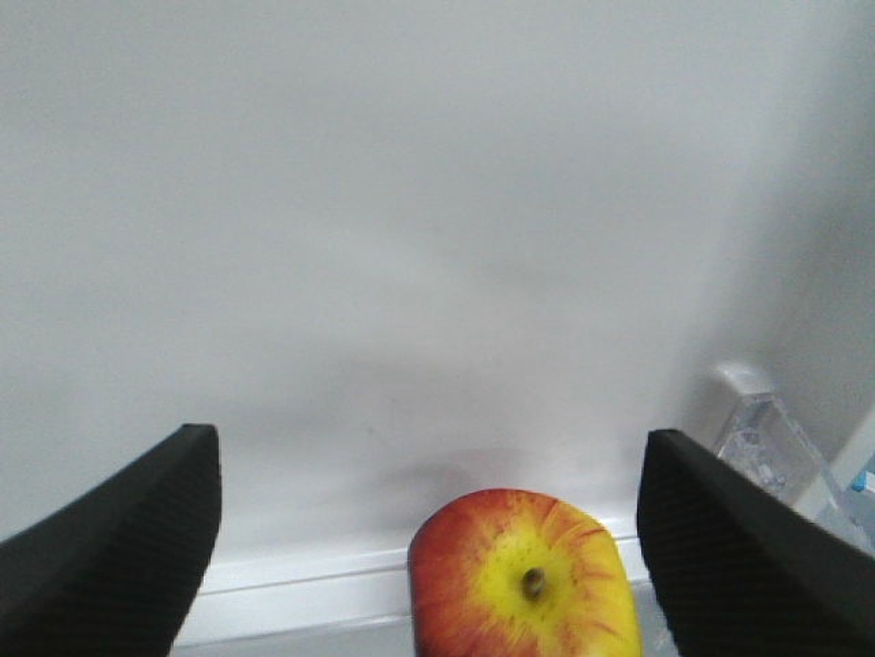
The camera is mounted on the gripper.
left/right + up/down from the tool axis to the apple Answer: Right: 2.3 cm, down: 6.7 cm
